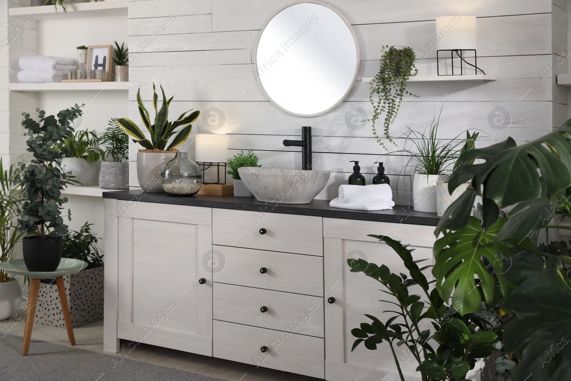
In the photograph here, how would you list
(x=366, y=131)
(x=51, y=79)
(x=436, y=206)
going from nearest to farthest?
1. (x=436, y=206)
2. (x=366, y=131)
3. (x=51, y=79)

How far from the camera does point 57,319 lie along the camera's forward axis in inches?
119

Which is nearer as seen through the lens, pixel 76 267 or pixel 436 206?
pixel 436 206

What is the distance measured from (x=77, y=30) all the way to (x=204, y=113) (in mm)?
1335

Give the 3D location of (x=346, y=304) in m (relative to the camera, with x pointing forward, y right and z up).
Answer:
(2.12, 0.25, -0.47)

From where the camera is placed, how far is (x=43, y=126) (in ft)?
8.57

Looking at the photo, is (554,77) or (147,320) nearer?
(554,77)

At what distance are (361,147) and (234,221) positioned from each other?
27.6 inches

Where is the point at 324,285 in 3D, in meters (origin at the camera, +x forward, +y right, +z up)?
(2.15, 0.17, -0.40)

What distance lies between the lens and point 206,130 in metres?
2.82

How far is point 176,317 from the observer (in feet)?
8.20

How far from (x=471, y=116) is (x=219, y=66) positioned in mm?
1326

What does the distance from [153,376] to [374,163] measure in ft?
4.71

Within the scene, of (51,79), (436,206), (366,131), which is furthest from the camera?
(51,79)

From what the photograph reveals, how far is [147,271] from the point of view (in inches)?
101

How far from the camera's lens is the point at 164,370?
244cm

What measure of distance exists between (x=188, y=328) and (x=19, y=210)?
105 cm

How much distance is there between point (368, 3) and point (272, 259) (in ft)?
4.16

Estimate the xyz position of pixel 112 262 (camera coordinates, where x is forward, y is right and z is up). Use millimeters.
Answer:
(2637, -897, -375)

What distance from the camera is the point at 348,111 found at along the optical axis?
246cm

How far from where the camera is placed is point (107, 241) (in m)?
2.66

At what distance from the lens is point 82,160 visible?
3256mm
